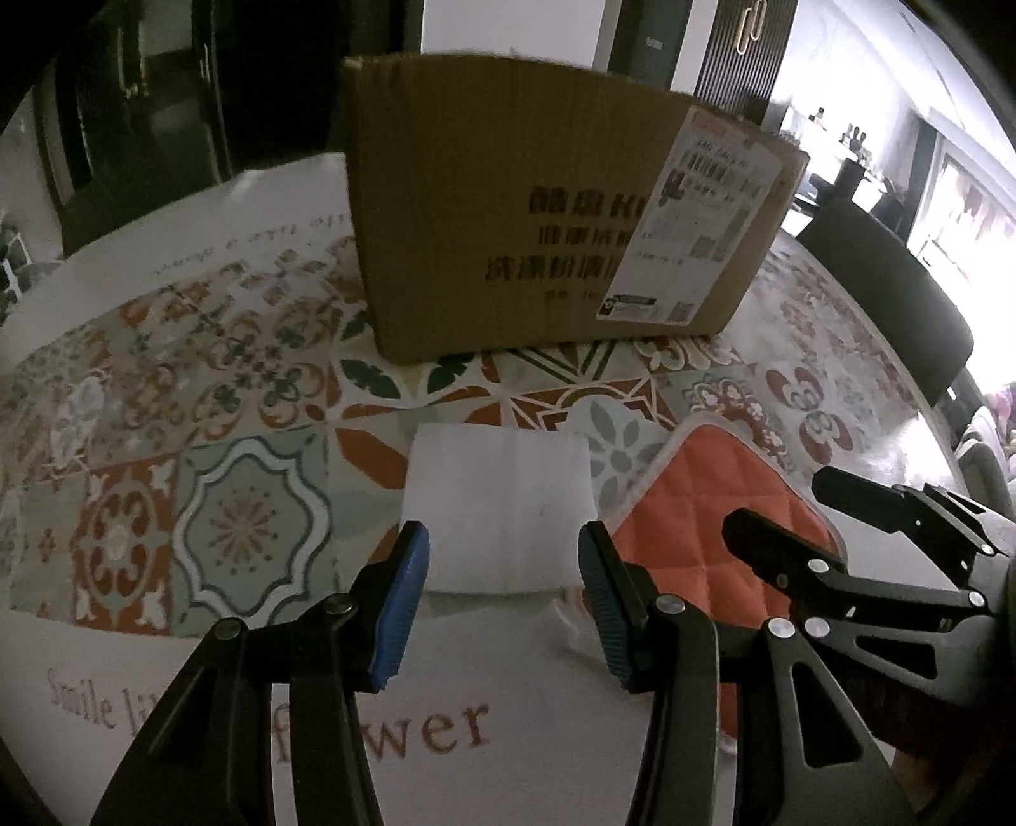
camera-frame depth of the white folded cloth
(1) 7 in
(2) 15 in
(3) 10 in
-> (1) 7 in
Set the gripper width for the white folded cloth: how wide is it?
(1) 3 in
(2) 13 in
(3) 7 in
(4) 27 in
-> (1) 3 in
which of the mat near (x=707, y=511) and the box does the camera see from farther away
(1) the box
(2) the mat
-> (2) the mat
